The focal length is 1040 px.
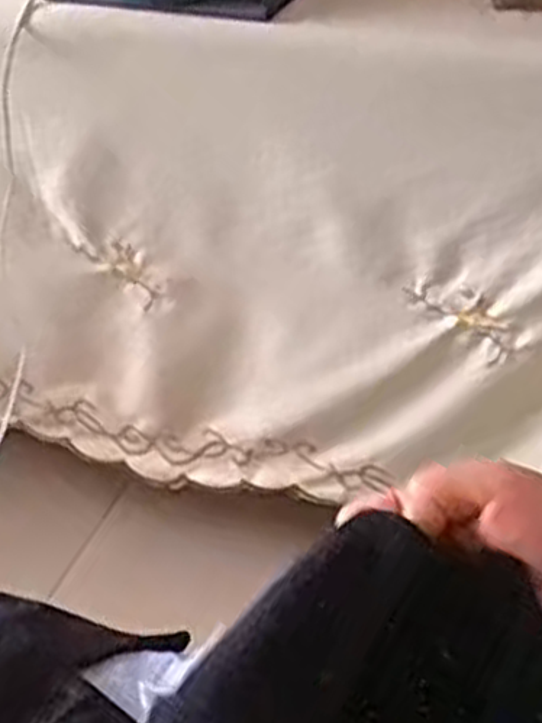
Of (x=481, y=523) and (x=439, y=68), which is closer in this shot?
(x=481, y=523)

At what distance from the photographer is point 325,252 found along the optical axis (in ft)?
3.31

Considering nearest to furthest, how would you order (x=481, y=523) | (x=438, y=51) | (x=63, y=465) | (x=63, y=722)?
(x=481, y=523)
(x=63, y=722)
(x=438, y=51)
(x=63, y=465)

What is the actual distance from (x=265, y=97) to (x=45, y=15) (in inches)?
9.49

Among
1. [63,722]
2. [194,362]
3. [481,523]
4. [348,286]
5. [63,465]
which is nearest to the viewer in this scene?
[481,523]

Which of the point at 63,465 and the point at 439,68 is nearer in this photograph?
the point at 439,68

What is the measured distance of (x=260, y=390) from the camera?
117.8 cm

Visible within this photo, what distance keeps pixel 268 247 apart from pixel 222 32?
0.23m

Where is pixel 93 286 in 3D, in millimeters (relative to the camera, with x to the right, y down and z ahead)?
(-199, -86, 1176)

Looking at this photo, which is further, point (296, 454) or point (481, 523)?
point (296, 454)

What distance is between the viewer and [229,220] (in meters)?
1.03

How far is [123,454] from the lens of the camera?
1.33 metres

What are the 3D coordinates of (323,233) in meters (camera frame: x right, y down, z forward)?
(0.051, -0.123, 0.994)

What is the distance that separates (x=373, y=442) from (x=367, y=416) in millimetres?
38

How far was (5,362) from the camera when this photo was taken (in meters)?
1.31

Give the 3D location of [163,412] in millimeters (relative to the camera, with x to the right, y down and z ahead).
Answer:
(-128, 58, 1260)

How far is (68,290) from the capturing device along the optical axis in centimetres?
119.7

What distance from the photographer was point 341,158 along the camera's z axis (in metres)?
0.92

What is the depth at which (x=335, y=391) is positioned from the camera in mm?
1130

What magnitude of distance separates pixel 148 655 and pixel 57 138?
22.91 inches

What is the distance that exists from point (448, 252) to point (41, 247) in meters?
0.48

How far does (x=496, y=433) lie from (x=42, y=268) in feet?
1.76

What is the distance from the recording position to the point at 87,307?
120.0 cm
